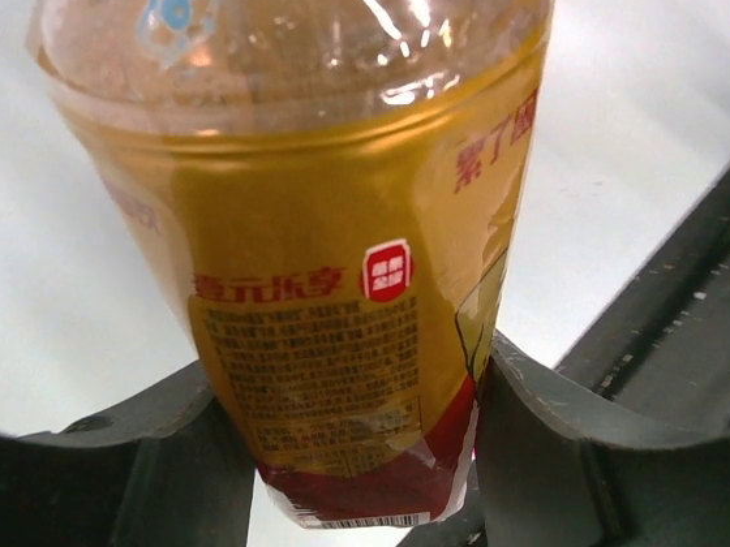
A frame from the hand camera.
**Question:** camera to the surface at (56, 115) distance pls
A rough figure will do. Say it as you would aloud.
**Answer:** Thirty-three centimetres.

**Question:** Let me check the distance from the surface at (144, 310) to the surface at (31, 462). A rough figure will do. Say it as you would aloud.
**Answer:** Twenty-seven centimetres.

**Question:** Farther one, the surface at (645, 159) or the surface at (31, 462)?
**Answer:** The surface at (645, 159).

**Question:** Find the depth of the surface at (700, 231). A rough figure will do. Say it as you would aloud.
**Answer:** Thirty-three centimetres.

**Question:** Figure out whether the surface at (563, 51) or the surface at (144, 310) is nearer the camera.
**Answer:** The surface at (144, 310).

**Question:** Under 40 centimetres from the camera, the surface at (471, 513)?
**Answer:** Yep.

